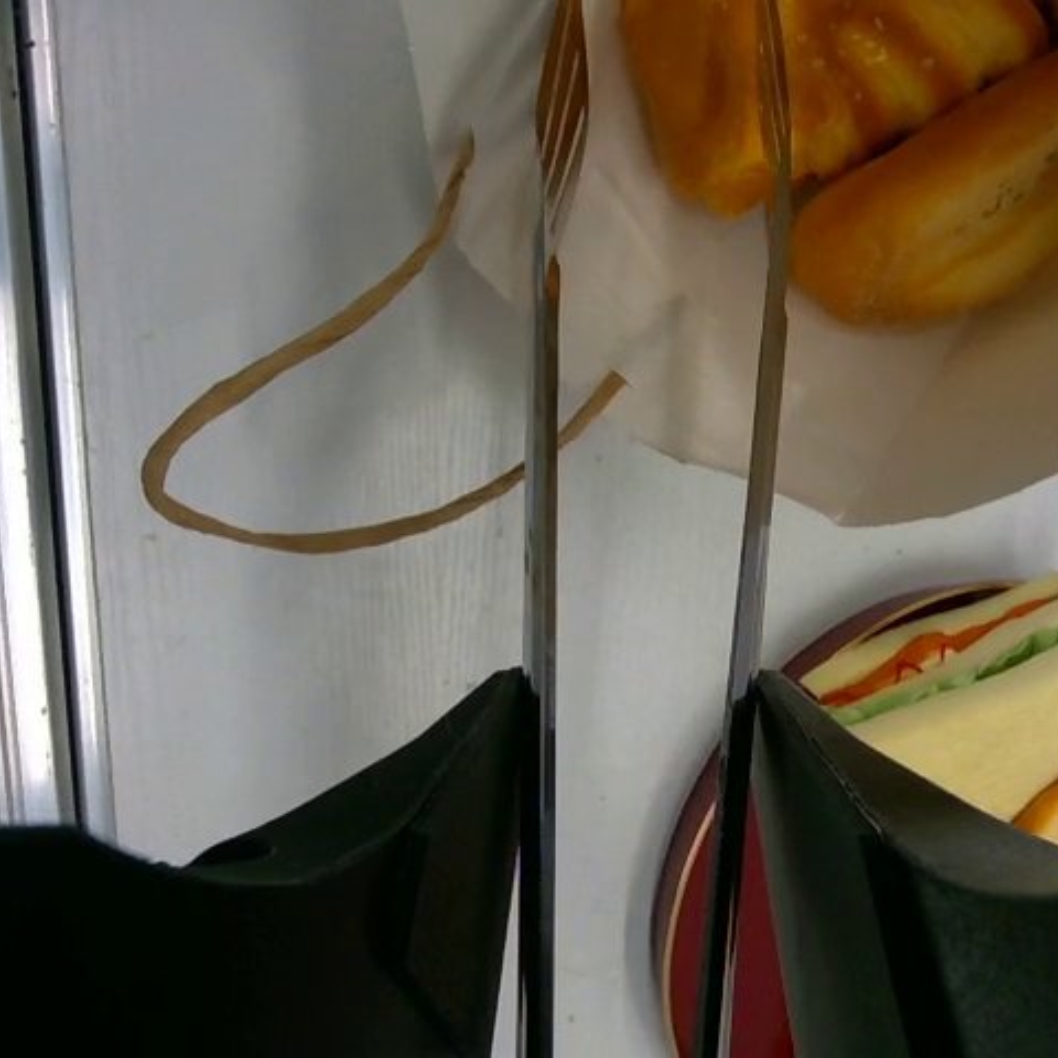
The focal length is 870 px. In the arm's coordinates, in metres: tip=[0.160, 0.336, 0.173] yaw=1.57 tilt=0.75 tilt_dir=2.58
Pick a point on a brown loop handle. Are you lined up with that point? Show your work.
Brown loop handle: pixel (225, 395)
Going straight down, the gripper lands at: (426, 487)
Offset right in the image ~ -0.057 m
Offset up in the image ~ 0.032 m
Image right, in the arm's axes = (cos(yaw), sin(yaw)) = (cos(1.57), sin(1.57)) = (0.001, 1.000)
Image up, in the arm's axes = (-sin(yaw), cos(yaw)) = (-1.000, 0.001)
Move = offset right * image right + offset up * image up = -0.057 * (0.001, 1.000) + 0.032 * (-1.000, 0.001) = (-0.032, -0.057) m
Target = tip + move = (0.160, 0.336) + (-0.032, -0.057) = (0.128, 0.279) m
Distance to move = sqrt((-0.032)**2 + (-0.057)**2) = 0.065 m
Lined up (within 0.02 m)? 0.065 >= 0.02, so no
